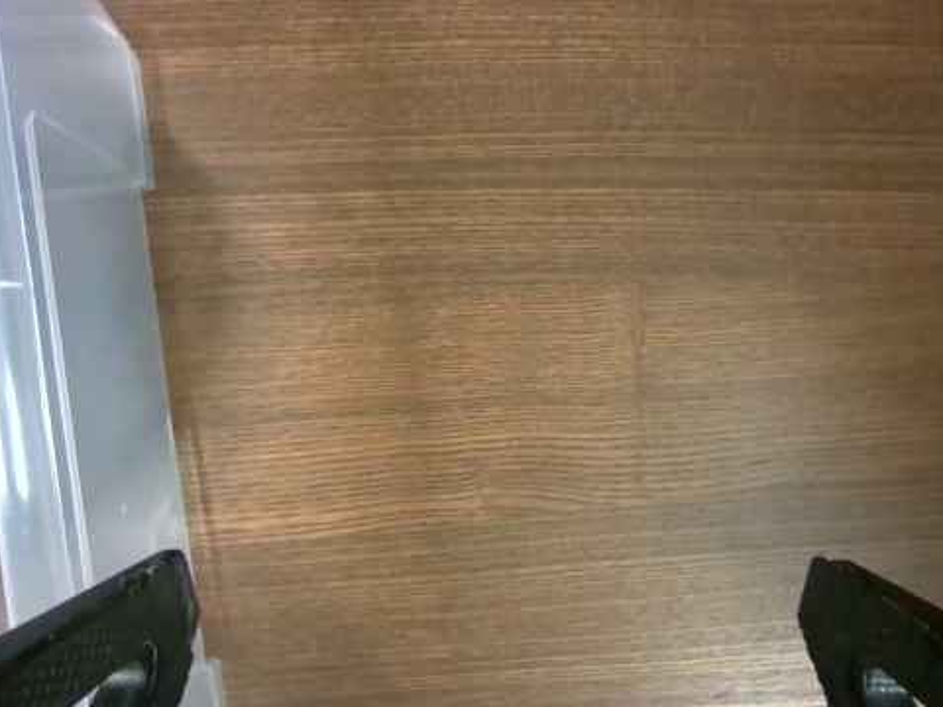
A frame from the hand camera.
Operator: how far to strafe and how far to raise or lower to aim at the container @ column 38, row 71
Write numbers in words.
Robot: left: one hundred twenty-six millimetres; up: sixty-nine millimetres
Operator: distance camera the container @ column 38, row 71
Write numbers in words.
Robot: one hundred sixty-five millimetres
